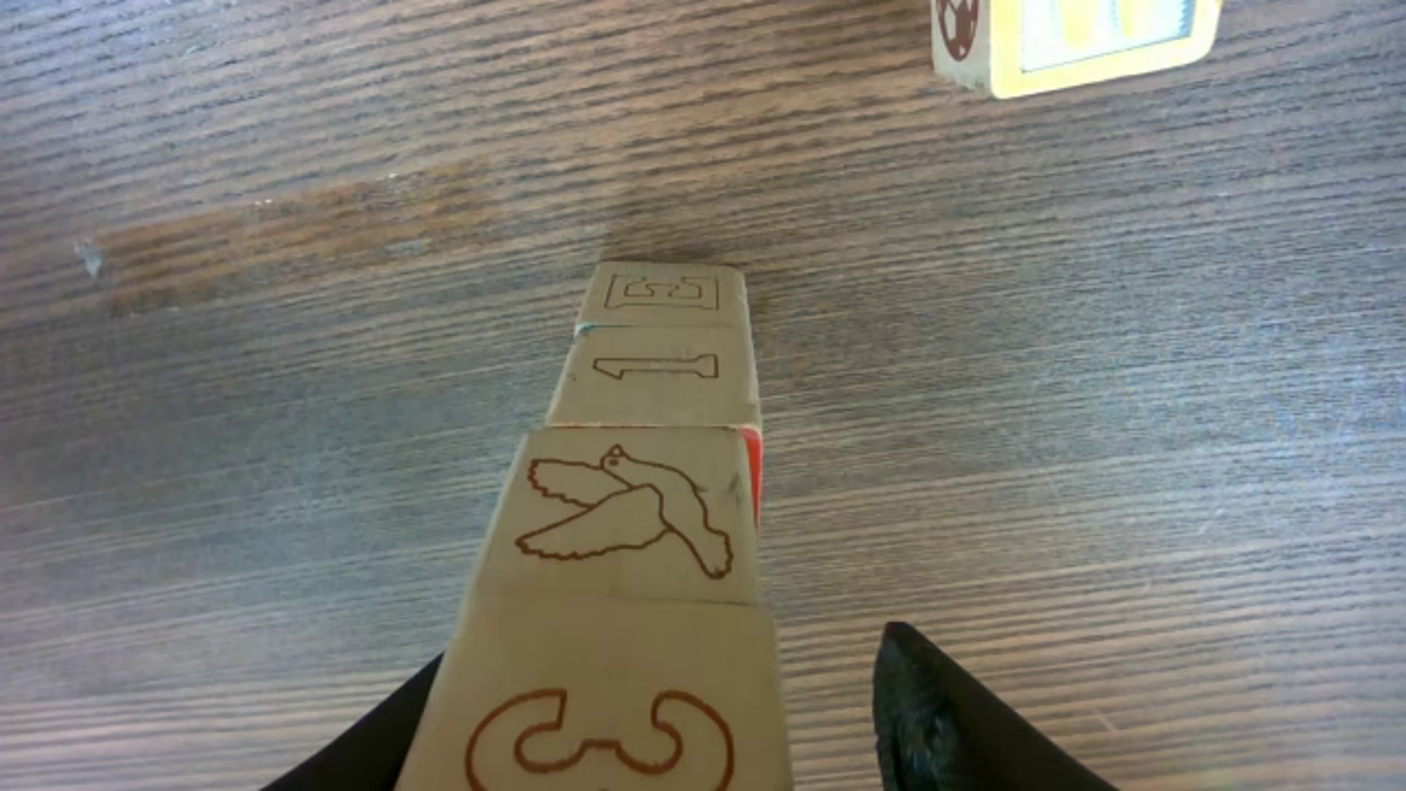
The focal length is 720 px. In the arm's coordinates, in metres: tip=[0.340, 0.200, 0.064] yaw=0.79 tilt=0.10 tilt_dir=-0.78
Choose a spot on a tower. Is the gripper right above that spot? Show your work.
Tower: at (640, 528)
Going straight down, the gripper lands at: (697, 380)
Error right in the picture: about -0.006 m
Error up in the picture: about 0.025 m, after correcting for the viewing angle (in raw pixels, the point is below the landing spot)
Picture right, in the arm's axes = (cos(yaw), sin(yaw)) = (cos(0.79), sin(0.79)) = (0.704, 0.710)
Picture up, in the arm's axes = (-sin(yaw), cos(yaw)) = (-0.710, 0.704)
Move = error right * picture right + error up * picture up = -0.006 * (0.704, 0.710) + 0.025 * (-0.710, 0.704) = (-0.022, 0.013) m
Target = tip + move = (0.340, 0.200) + (-0.022, 0.013) = (0.318, 0.213) m
Length of the move = sqrt((-0.022)^2 + 0.013^2) = 0.026 m
Lined up (within 0.02 m)? 0.026 >= 0.02, so no
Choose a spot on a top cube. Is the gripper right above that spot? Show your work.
Top cube: at (627, 715)
Going straight down, the gripper lands at: (697, 380)
Error right in the picture: about -0.006 m
Error up in the picture: about 0.024 m, after correcting for the viewing angle (in raw pixels, the point is below the landing spot)
Picture right, in the arm's axes = (cos(yaw), sin(yaw)) = (cos(0.79), sin(0.79)) = (0.704, 0.710)
Picture up, in the arm's axes = (-sin(yaw), cos(yaw)) = (-0.710, 0.704)
Move = error right * picture right + error up * picture up = -0.006 * (0.704, 0.710) + 0.024 * (-0.710, 0.704) = (-0.021, 0.013) m
Target = tip + move = (0.340, 0.200) + (-0.021, 0.013) = (0.319, 0.213) m
Length of the move = sqrt((-0.021)^2 + 0.013^2) = 0.025 m
Lined up (within 0.02 m)? 0.025 >= 0.02, so no
